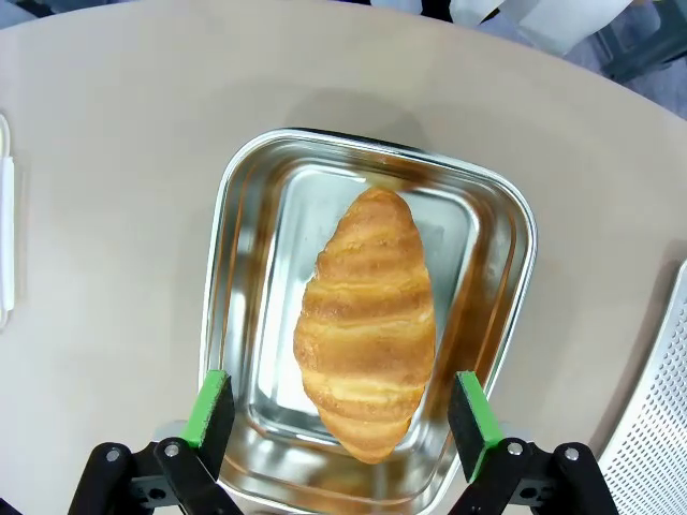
**Which way, left or right, should the perforated tray located at x=642, y=464 be dragged across the image to reach the golden croissant?**
left

**So the gripper opens to 5 in. Is the golden croissant narrow enough for it? Answer yes or no.**
Yes.

**The perforated tray located at x=642, y=464 remains still. In the picture, must the golden croissant travel down or up to get to it?**
down

